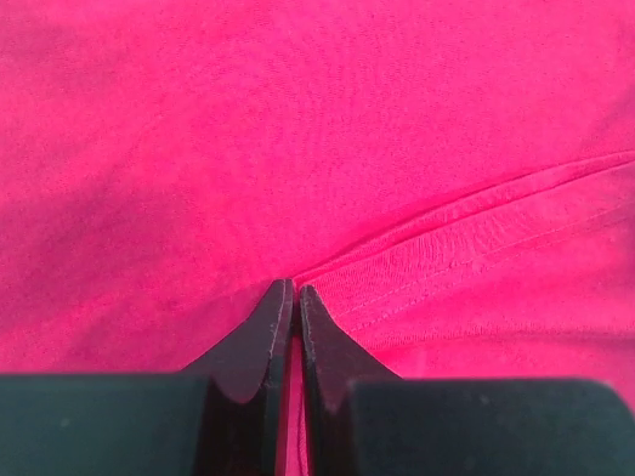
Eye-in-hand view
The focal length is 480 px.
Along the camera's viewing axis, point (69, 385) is 3.3 centimetres out.
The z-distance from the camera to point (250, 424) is 6.0 centimetres.
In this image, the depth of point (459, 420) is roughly 3.2 centimetres.
